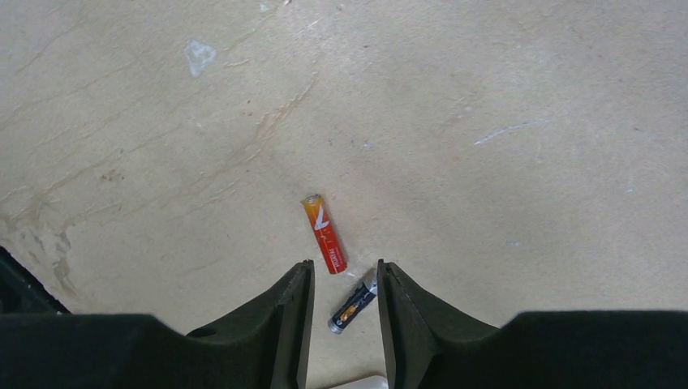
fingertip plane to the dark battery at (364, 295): 0.9 cm.
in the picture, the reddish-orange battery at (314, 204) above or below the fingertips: Above.
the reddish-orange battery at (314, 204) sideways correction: 1.7 cm to the left.
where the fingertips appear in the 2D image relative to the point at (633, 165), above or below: Below.
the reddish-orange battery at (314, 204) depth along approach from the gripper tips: 4.1 cm.
